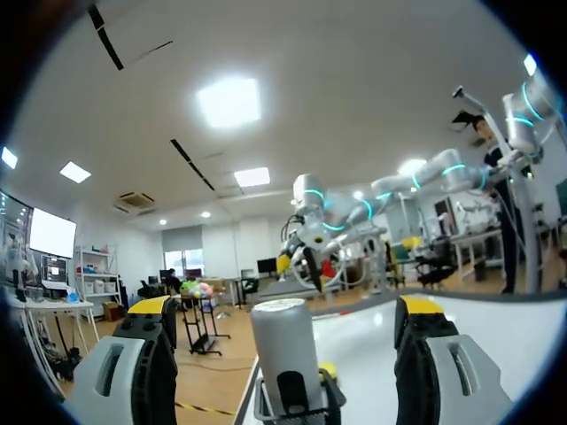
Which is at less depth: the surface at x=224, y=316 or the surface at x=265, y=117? the surface at x=265, y=117
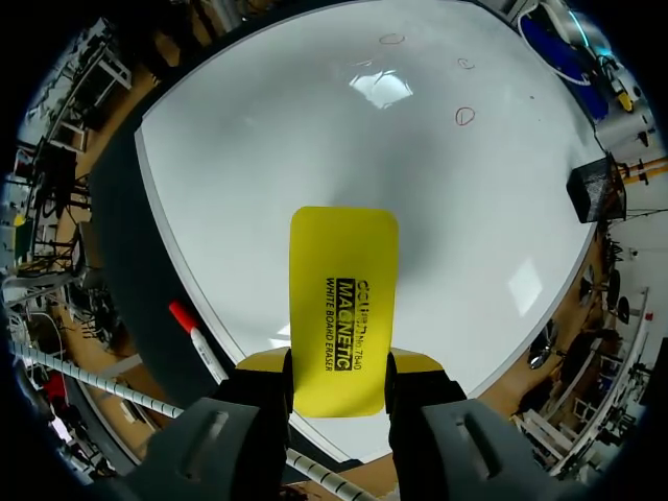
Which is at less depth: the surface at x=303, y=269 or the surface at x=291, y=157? the surface at x=303, y=269
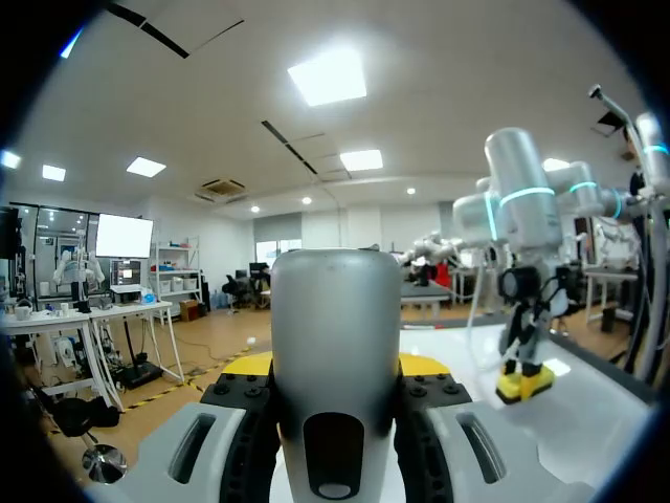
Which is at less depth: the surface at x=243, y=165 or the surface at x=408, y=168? the surface at x=243, y=165
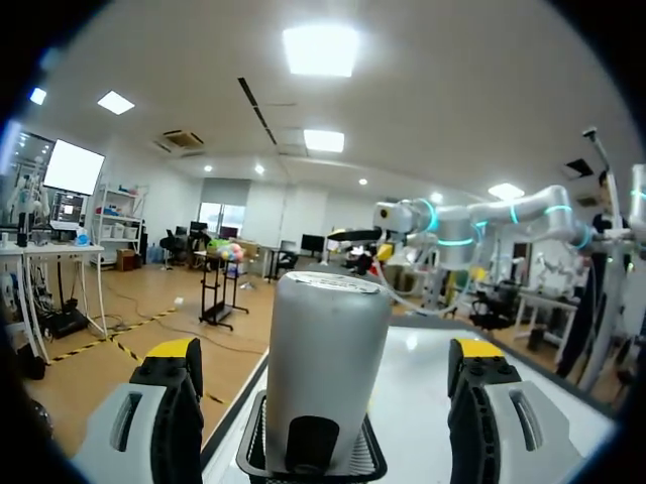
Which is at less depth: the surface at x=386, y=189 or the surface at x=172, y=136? the surface at x=172, y=136
